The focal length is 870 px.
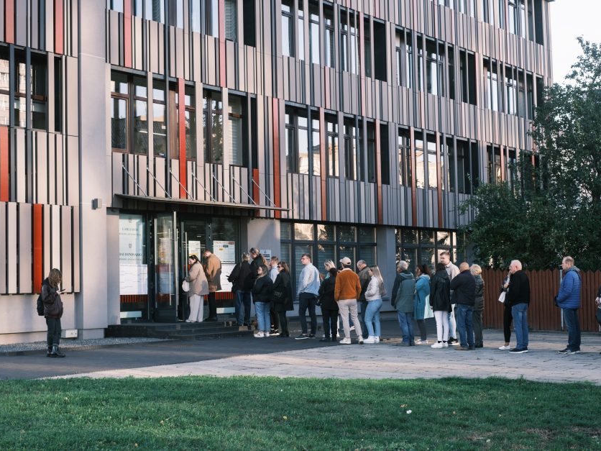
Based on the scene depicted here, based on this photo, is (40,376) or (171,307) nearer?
(40,376)

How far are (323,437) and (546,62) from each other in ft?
120

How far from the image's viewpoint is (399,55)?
3211 centimetres

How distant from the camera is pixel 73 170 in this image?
20683 mm

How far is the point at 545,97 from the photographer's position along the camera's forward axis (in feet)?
88.5

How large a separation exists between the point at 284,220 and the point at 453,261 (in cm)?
1021

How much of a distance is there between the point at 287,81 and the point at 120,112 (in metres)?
6.43

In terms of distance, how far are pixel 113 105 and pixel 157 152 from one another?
5.53 feet

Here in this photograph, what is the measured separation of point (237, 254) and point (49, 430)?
17962mm

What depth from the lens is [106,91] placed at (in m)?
21.5

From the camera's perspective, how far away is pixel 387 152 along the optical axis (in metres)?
30.9

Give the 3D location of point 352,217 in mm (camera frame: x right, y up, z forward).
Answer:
(1758, 267, 29229)

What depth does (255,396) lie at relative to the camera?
9.95m

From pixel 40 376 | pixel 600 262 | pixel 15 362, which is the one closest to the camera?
pixel 40 376

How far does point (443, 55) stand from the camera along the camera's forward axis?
1358 inches

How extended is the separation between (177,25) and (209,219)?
5398mm

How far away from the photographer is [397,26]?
32018mm

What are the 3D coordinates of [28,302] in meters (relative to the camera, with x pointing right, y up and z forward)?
(-6.17, -1.74, 19.74)

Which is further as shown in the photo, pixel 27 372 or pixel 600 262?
pixel 600 262

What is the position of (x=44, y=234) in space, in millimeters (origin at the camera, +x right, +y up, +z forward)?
(-5864, -215, 19986)

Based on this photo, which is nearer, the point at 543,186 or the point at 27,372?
the point at 27,372

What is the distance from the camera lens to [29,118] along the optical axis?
20022mm

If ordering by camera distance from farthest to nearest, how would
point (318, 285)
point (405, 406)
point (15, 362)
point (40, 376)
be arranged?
point (318, 285), point (15, 362), point (40, 376), point (405, 406)
